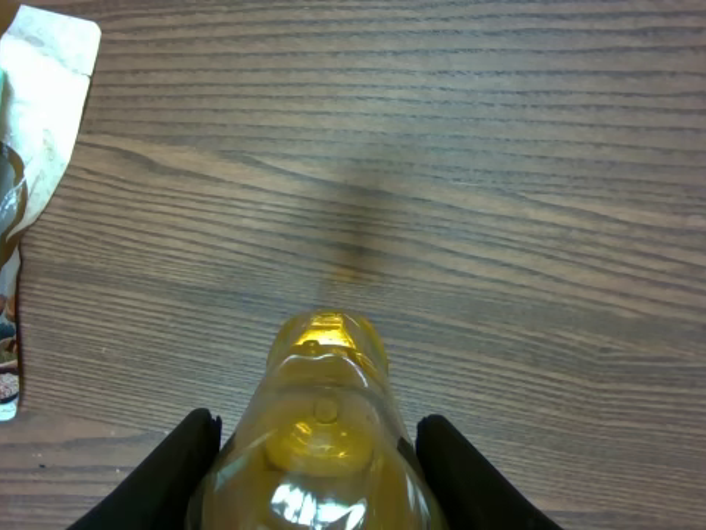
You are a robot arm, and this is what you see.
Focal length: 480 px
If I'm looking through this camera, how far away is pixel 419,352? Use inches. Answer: 10.1
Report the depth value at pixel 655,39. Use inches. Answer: 9.1
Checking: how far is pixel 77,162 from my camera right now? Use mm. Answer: 250
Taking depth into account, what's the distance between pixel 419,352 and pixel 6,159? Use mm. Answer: 240
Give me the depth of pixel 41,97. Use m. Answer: 0.238
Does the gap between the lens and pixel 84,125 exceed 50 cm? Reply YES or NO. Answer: NO
